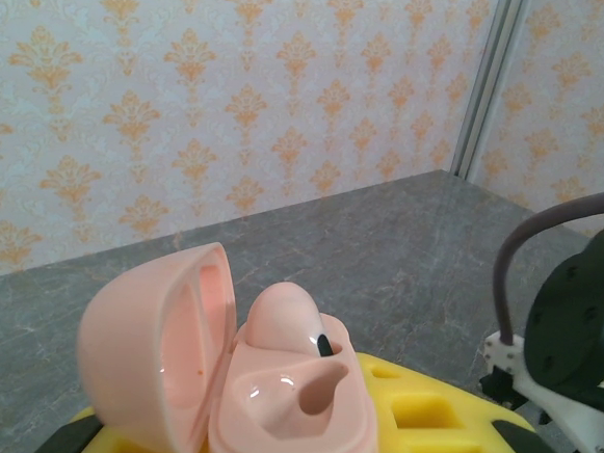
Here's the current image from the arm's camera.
The photo places the lid near (x=157, y=346) at a depth of 5.6 cm.
Measured from the camera, the pink charging case near (x=277, y=408) is 6.8 cm away.
In camera coordinates, the surface at (x=47, y=314) has a depth of 39.7 cm.
Taking depth into account, the pink charging case near (x=277, y=408) and the surface at (x=74, y=262) are 48.1 cm apart.
The range from the camera to the surface at (x=312, y=289) is 46.9 cm.
